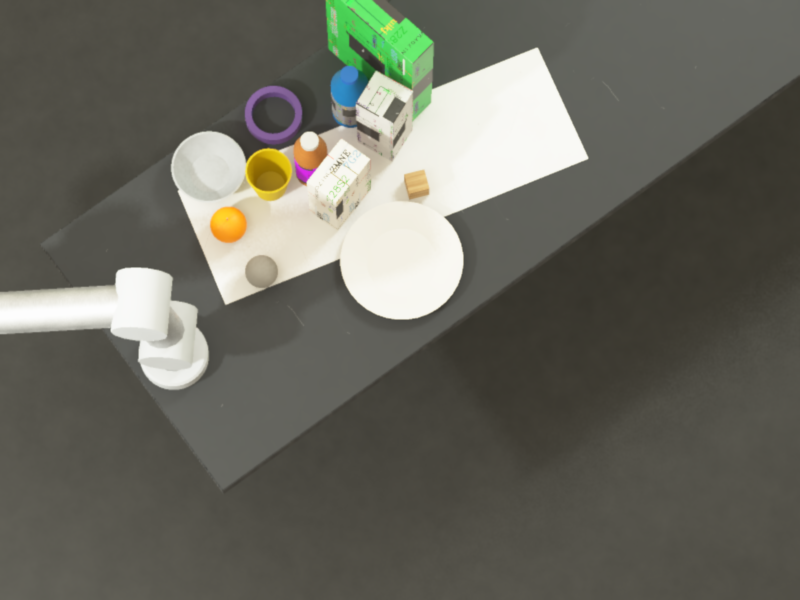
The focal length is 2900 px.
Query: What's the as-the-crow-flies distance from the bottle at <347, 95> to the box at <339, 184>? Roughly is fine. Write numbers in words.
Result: Seventeen centimetres
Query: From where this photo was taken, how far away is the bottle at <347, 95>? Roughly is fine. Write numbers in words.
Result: Four hundred ninety-one centimetres
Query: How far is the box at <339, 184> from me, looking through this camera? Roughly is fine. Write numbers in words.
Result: Four hundred eighty-five centimetres
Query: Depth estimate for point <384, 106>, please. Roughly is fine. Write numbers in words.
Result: Four hundred eighty-four centimetres
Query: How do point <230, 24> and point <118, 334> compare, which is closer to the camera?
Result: Point <118, 334>
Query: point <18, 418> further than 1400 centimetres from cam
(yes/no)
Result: No
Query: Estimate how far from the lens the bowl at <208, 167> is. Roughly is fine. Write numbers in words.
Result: Five hundred three centimetres
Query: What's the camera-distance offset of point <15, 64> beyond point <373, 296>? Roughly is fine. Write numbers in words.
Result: Eighty-one centimetres
